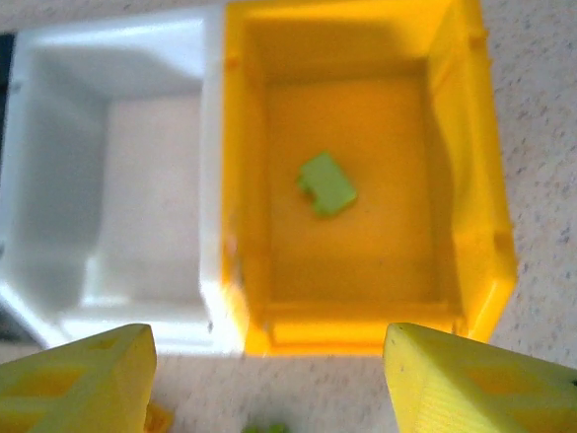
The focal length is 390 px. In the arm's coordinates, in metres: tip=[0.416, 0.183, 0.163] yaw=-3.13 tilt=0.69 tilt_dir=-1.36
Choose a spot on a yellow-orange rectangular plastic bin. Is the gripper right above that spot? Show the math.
Yellow-orange rectangular plastic bin: at (484, 156)
Where the gripper would land: (302, 311)
Error right in the picture ≈ 0.081 m
Error up in the picture ≈ 0.065 m
Picture right, in the arm's axes = (cos(yaw), sin(yaw)) = (cos(-3.13), sin(-3.13)) = (-1.000, -0.012)
Picture up, in the arm's axes = (-sin(yaw), cos(yaw)) = (0.012, -1.000)
Move = error right × picture right + error up × picture up = 0.081 × (-1.000, -0.012) + 0.065 × (0.012, -1.000) = (-0.080, -0.066) m
New position = tip + move = (0.416, 0.183) + (-0.080, -0.066) = (0.336, 0.117) m
Length of the move = √((-0.080)² + (-0.066)²) = 0.104 m
Lined up (within 0.02 m)? 0.104 ≥ 0.02, so no
